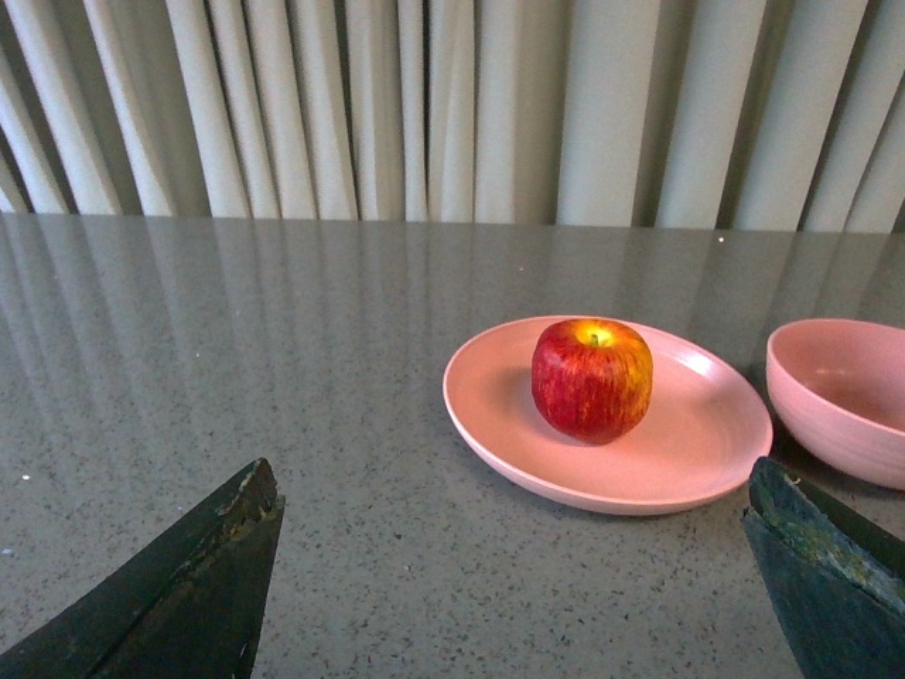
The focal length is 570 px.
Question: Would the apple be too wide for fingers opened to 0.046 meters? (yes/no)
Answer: Yes.

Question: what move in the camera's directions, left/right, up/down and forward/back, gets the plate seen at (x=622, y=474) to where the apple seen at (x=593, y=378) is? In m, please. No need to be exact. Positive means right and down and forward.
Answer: -0.02, -0.05, -0.01

